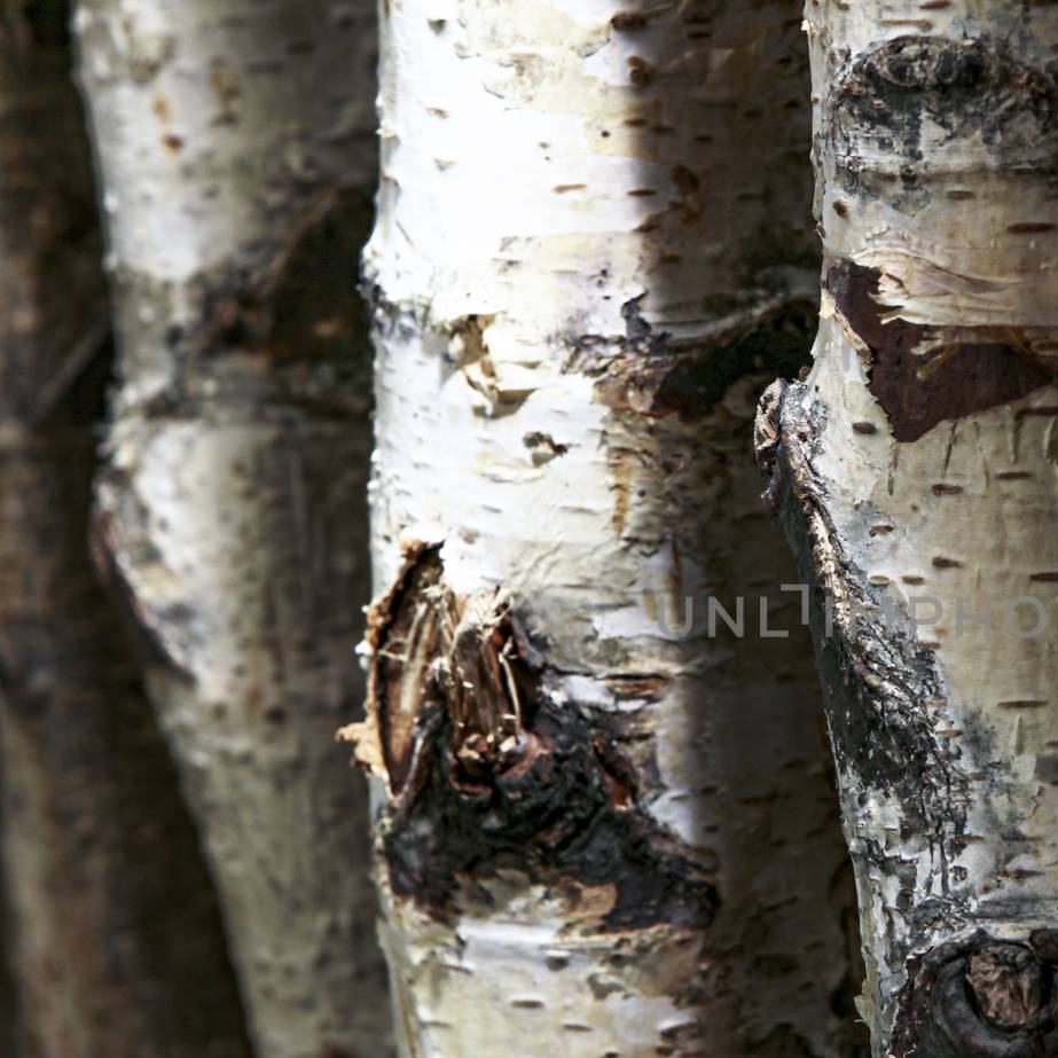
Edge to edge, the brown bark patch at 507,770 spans 5 centimetres.
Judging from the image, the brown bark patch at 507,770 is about 9 centimetres long.
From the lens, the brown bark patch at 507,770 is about 60 centimetres away.
